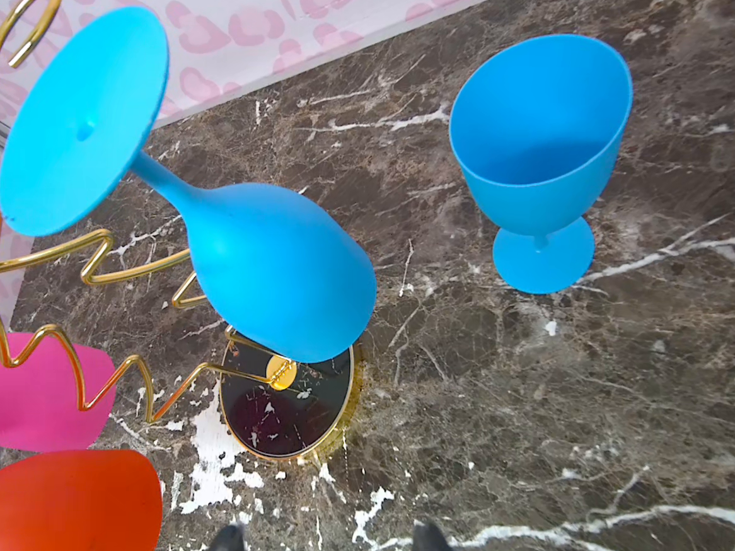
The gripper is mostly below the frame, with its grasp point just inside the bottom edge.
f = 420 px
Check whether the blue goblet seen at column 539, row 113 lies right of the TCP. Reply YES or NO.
YES
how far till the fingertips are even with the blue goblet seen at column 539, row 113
0.222 m
